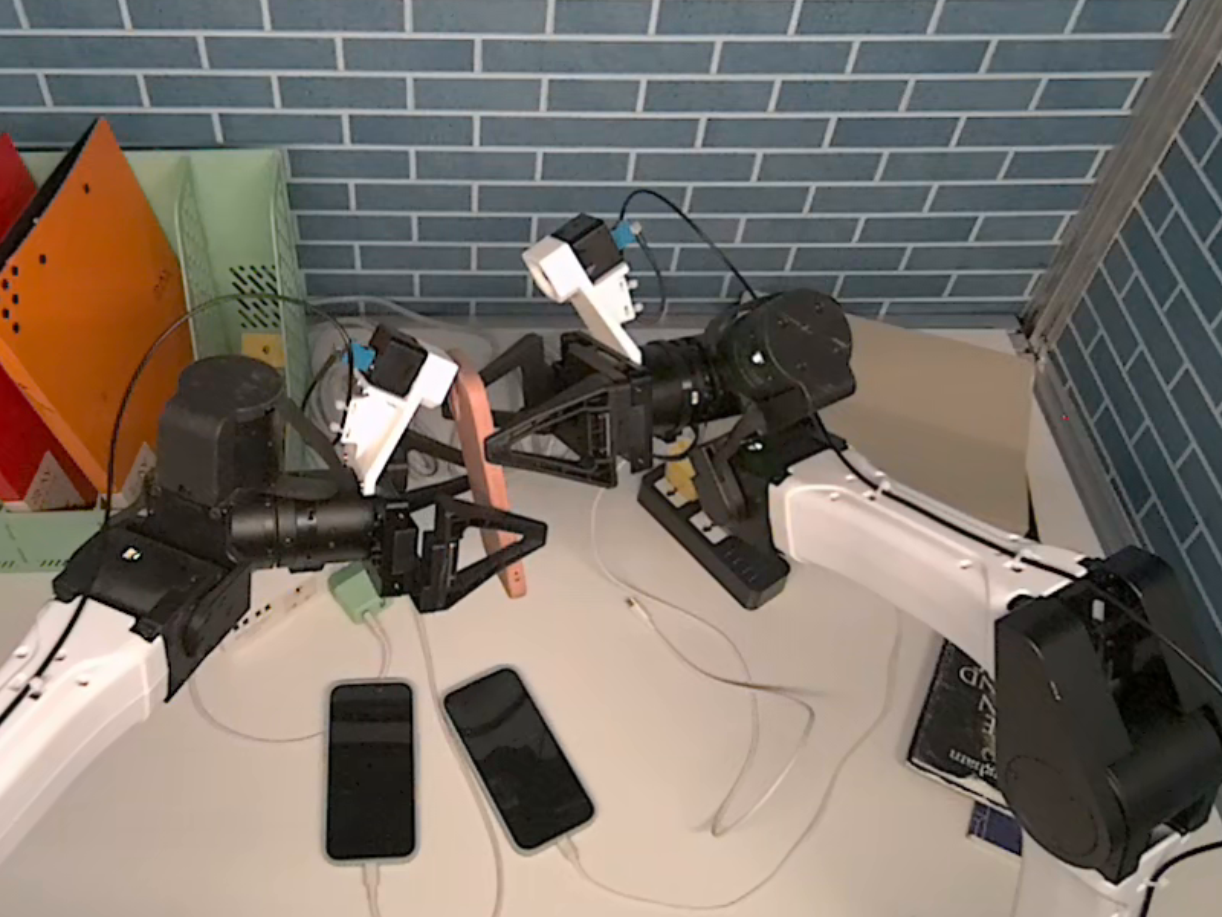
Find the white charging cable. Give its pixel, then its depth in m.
(744, 767), 0.921 m
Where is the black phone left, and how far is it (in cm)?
(370, 725), 93.7 cm
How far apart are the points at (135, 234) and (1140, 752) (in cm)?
85.8
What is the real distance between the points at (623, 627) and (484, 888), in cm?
25.6
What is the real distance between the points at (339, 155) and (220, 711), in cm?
53.6
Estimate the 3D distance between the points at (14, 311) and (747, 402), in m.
0.54
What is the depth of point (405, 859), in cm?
85.6
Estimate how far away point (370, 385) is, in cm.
64.1
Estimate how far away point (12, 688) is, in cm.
50.6
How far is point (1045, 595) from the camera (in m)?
0.53
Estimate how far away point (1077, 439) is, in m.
1.21
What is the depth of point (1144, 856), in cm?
53.8
